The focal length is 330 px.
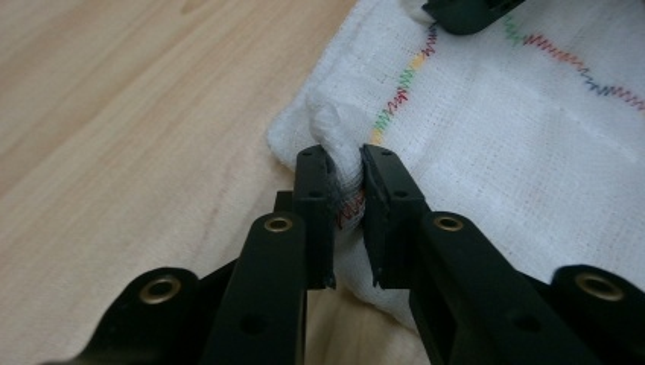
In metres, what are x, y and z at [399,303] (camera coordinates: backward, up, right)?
(-0.094, -0.034, 0.022)

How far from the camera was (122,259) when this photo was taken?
106mm

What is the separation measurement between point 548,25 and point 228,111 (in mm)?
126

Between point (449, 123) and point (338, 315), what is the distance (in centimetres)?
7.2

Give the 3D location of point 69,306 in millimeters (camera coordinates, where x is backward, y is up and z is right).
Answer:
(-101, -38, -78)

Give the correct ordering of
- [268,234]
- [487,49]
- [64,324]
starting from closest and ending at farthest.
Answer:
[268,234]
[64,324]
[487,49]

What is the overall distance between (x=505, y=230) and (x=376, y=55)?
0.073 metres

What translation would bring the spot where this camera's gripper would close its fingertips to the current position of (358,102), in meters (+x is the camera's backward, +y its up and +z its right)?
(0.000, 0.029, 0.002)

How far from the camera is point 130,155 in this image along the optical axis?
118 mm

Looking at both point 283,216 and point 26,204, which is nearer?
point 283,216

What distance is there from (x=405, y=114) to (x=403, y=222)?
49mm

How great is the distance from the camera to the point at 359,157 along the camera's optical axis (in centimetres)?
9.8

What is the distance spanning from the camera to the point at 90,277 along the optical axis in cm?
10.4

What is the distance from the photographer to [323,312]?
0.102 meters

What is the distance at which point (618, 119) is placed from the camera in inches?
4.29

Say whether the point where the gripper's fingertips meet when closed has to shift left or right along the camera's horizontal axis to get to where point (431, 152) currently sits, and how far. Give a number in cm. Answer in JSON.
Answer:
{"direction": "right", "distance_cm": 2.5}

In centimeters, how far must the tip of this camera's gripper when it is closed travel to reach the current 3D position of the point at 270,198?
2.8

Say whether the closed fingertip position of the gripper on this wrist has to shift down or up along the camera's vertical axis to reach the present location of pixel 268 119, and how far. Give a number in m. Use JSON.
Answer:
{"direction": "up", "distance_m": 0.026}

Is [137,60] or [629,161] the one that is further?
[137,60]

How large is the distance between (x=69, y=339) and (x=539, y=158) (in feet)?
0.506

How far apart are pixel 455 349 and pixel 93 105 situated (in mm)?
143

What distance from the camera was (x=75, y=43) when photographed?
13.5cm

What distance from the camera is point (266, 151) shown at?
4.68 inches

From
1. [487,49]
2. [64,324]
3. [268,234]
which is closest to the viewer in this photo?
[268,234]

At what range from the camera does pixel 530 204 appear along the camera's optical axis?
0.099 meters

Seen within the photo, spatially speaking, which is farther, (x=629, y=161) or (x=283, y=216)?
(x=629, y=161)

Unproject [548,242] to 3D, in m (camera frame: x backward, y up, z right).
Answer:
(-0.096, -0.017, 0.066)
